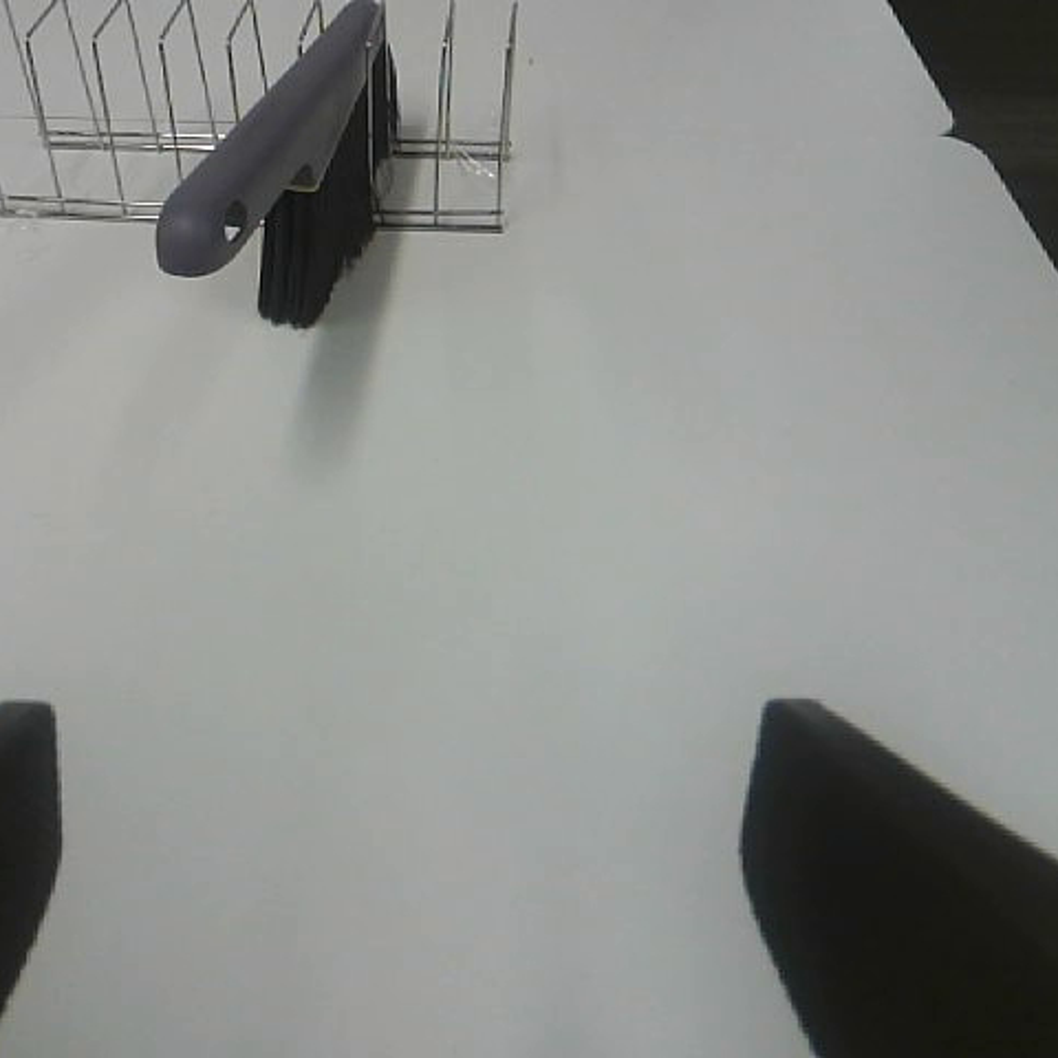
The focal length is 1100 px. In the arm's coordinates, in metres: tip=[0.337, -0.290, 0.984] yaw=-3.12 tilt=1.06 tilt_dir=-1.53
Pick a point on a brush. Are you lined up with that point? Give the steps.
Brush: pixel (283, 155)
Where the gripper would land if lowered vertically: below the picture
Gap right in the picture ≈ -0.047 m
Gap up in the picture ≈ 0.359 m
Picture right, in the arm's axes = (cos(yaw), sin(yaw)) = (cos(-3.12), sin(-3.12)) = (-1.000, -0.022)
Picture up, in the arm's axes = (-sin(yaw), cos(yaw)) = (0.022, -1.000)
Move = gap right × picture right + gap up × picture up = -0.047 × (-1.000, -0.022) + 0.359 × (0.022, -1.000) = (0.055, -0.358) m
Goal = tip + move = (0.337, -0.290) + (0.055, -0.358) = (0.392, -0.648) m
Distance to move = √(0.055² + (-0.358)²) = 0.362 m
Lined up (within 0.02 m)? 0.362 ≥ 0.02, so no
